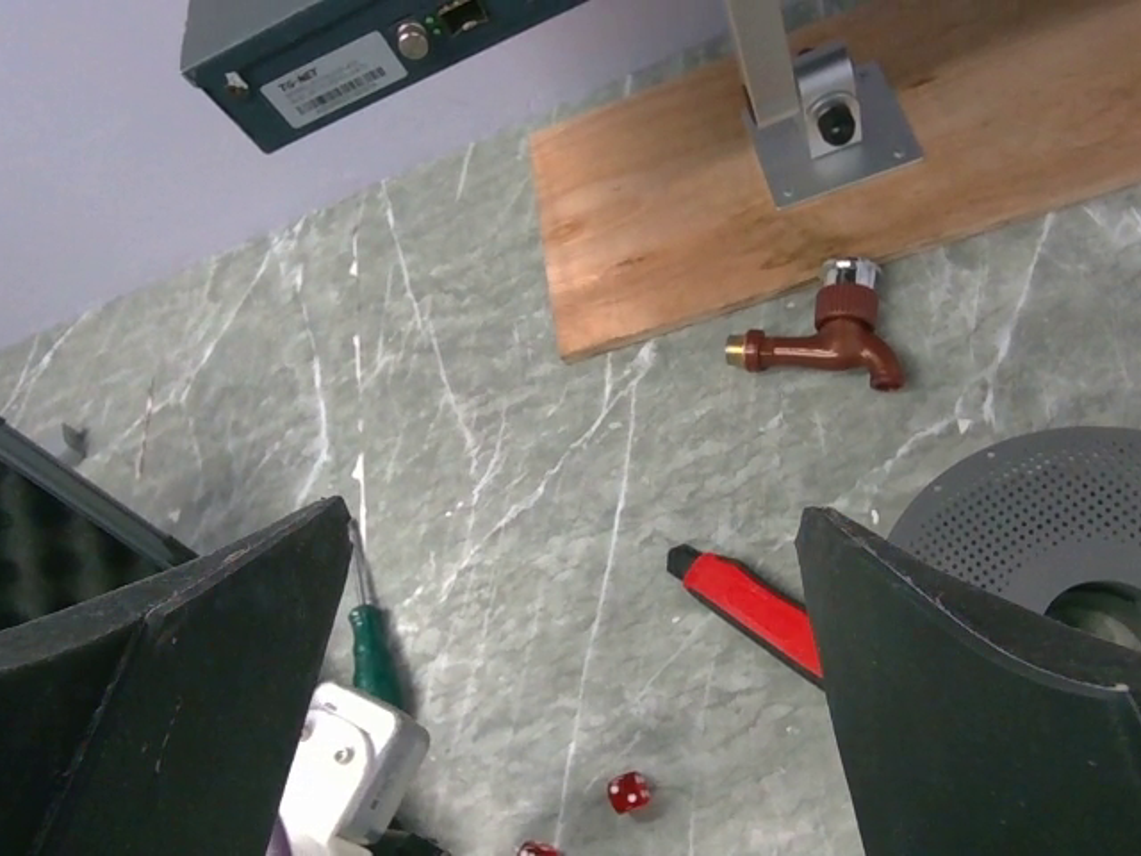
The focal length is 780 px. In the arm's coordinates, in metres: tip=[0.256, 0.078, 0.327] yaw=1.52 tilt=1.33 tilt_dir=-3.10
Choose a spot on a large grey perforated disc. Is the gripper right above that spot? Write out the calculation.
Large grey perforated disc: at (1075, 507)
Spot straight below the gripper: (804, 697)
Error right in the picture: about 0.138 m
Error up in the picture: about 0.070 m
Picture right, in the arm's axes = (cos(yaw), sin(yaw)) = (cos(1.52), sin(1.52)) = (0.051, 0.999)
Picture up, in the arm's axes = (-sin(yaw), cos(yaw)) = (-0.999, 0.051)
Move = error right * picture right + error up * picture up = 0.138 * (0.051, 0.999) + 0.070 * (-0.999, 0.051) = (-0.063, 0.141) m
New position = tip + move = (0.256, 0.078) + (-0.063, 0.141) = (0.193, 0.219) m
Length of the move = sqrt((-0.063)^2 + 0.141^2) = 0.154 m
Lined up (within 0.02 m)? 0.154 >= 0.02, so no
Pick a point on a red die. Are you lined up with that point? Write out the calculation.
Red die: at (630, 794)
Spot straight below the gripper: (804, 697)
Error right in the picture: about -0.095 m
Error up in the picture: about -0.048 m
Picture right, in the arm's axes = (cos(yaw), sin(yaw)) = (cos(1.52), sin(1.52)) = (0.051, 0.999)
Picture up, in the arm's axes = (-sin(yaw), cos(yaw)) = (-0.999, 0.051)
Move = error right * picture right + error up * picture up = -0.095 * (0.051, 0.999) + (-0.048) * (-0.999, 0.051) = (0.043, -0.097) m
New position = tip + move = (0.256, 0.078) + (0.043, -0.097) = (0.299, -0.019) m
Length of the move = sqrt(0.043^2 + (-0.097)^2) = 0.106 m
Lined up (within 0.02 m)? 0.106 >= 0.02, so no
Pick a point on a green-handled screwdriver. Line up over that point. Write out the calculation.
Green-handled screwdriver: at (371, 669)
Spot straight below the gripper: (804, 697)
Error right in the picture: about -0.263 m
Error up in the picture: about 0.024 m
Picture right, in the arm's axes = (cos(yaw), sin(yaw)) = (cos(1.52), sin(1.52)) = (0.051, 0.999)
Picture up, in the arm's axes = (-sin(yaw), cos(yaw)) = (-0.999, 0.051)
Move = error right * picture right + error up * picture up = -0.263 * (0.051, 0.999) + 0.024 * (-0.999, 0.051) = (-0.037, -0.262) m
New position = tip + move = (0.256, 0.078) + (-0.037, -0.262) = (0.219, -0.184) m
Length of the move = sqrt((-0.037)^2 + (-0.262)^2) = 0.265 m
Lined up before moving (within 0.02 m)? 0.265 >= 0.02, so no
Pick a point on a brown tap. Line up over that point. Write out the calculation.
Brown tap: at (844, 346)
Spot straight below the gripper: (804, 697)
Error right in the picture: about 0.048 m
Error up in the picture: about 0.197 m
Picture right, in the arm's axes = (cos(yaw), sin(yaw)) = (cos(1.52), sin(1.52)) = (0.051, 0.999)
Picture up, in the arm's axes = (-sin(yaw), cos(yaw)) = (-0.999, 0.051)
Move = error right * picture right + error up * picture up = 0.048 * (0.051, 0.999) + 0.197 * (-0.999, 0.051) = (-0.194, 0.058) m
New position = tip + move = (0.256, 0.078) + (-0.194, 0.058) = (0.062, 0.136) m
Length of the move = sqrt((-0.194)^2 + 0.058^2) = 0.202 m
Lined up before moving (within 0.02 m)? 0.202 >= 0.02, so no
